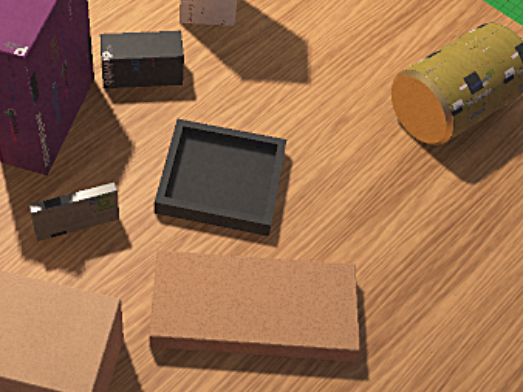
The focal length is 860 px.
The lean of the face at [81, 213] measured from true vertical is 0 degrees.
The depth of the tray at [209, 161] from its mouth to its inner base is 1.2 cm.
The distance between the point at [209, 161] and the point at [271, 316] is 16.1 cm.
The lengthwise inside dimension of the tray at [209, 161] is 8.6 cm.
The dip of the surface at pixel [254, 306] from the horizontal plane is 0 degrees.
